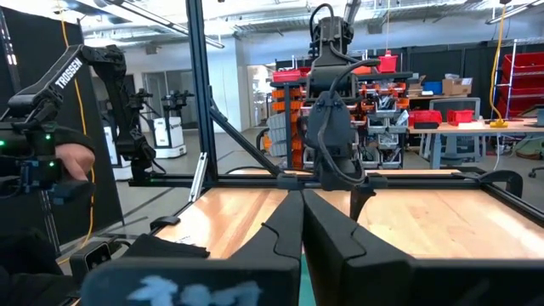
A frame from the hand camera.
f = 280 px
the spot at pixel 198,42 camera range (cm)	74.6
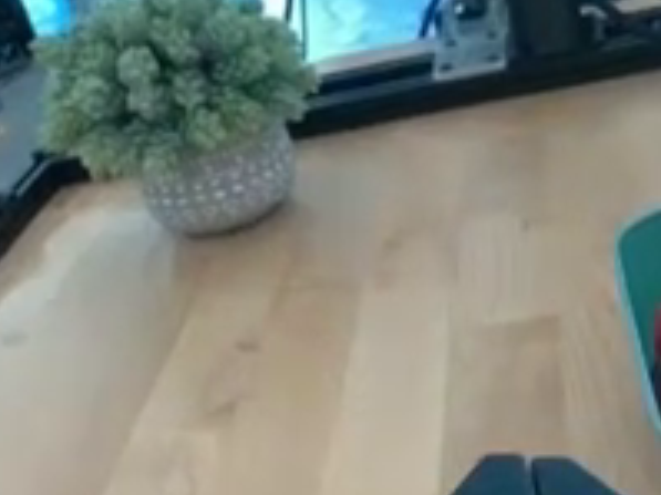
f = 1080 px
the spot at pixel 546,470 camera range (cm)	10.1
